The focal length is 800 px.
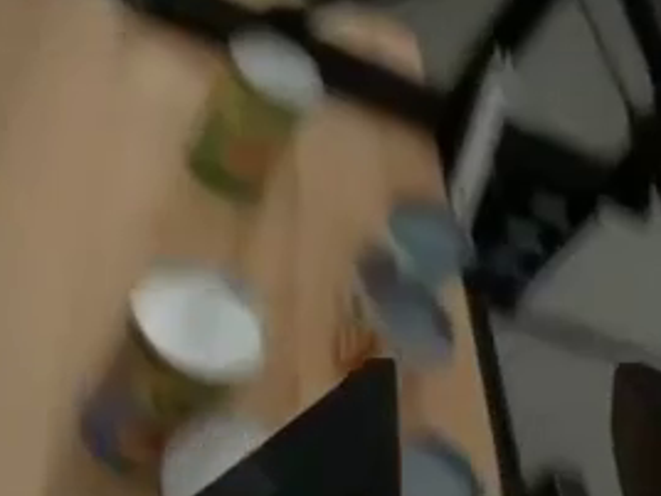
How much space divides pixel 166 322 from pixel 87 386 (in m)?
0.097

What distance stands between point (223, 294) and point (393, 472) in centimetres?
30.2

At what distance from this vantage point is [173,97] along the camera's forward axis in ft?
2.054

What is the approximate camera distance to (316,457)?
75 mm

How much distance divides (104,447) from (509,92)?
489mm

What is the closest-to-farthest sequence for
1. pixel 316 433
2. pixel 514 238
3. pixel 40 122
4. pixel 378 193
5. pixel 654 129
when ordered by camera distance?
pixel 316 433 → pixel 40 122 → pixel 378 193 → pixel 654 129 → pixel 514 238

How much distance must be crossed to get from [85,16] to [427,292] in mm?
344

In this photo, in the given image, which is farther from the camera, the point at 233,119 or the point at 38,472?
the point at 233,119

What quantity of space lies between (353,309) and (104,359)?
161 mm

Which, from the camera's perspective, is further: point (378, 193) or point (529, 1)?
point (529, 1)

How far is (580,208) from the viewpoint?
2.828 feet

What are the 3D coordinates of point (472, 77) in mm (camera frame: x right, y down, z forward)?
(140, -166, 772)

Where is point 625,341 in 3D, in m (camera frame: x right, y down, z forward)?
(0.780, 0.248, 2.023)

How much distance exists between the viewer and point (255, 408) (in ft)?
1.549

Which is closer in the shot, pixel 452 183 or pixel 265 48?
pixel 265 48

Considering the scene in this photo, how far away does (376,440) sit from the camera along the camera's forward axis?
0.082 m

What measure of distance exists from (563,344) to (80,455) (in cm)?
167.3

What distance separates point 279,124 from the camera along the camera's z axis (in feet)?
1.851

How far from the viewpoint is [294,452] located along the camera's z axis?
3.01 inches

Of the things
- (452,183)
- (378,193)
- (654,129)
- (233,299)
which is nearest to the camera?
(233,299)

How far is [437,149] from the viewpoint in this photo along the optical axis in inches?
29.54

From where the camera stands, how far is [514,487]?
50.6cm

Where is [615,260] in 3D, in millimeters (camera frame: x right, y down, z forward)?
(835, 36, 2252)
